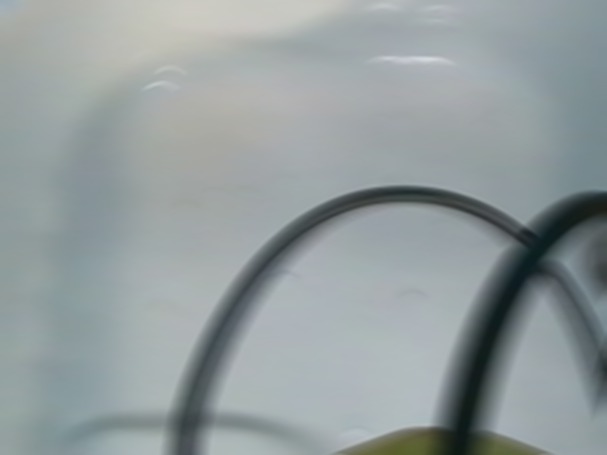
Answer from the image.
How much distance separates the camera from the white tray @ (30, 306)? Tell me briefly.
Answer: Its depth is about 20.0 cm.
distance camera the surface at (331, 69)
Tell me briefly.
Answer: That's 24.2 cm.
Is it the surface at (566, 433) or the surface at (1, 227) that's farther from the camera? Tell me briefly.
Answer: The surface at (566, 433) is further away.
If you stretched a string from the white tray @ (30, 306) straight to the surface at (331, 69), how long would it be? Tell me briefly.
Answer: About 10.5 cm.
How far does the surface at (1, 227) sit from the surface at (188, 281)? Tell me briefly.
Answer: Straight line: 5.8 cm.
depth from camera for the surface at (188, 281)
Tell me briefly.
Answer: That's 23.2 cm.
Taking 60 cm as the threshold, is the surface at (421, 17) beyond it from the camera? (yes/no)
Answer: No
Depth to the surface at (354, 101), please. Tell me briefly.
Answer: 24.3 cm, roughly.
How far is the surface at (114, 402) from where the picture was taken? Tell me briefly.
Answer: The surface at (114, 402) sits about 22.3 cm away.
